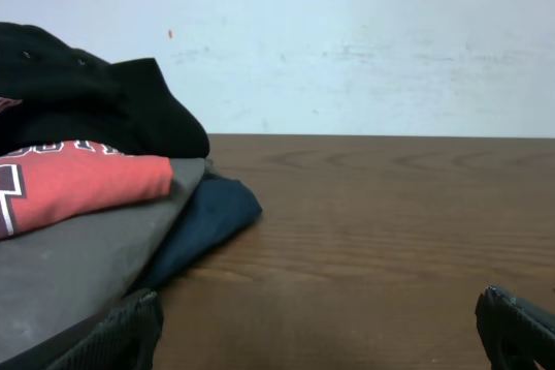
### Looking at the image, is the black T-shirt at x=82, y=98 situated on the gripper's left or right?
left

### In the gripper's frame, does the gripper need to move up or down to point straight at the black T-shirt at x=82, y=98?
up

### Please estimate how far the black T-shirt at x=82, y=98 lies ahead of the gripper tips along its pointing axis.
roughly 18.0 centimeters

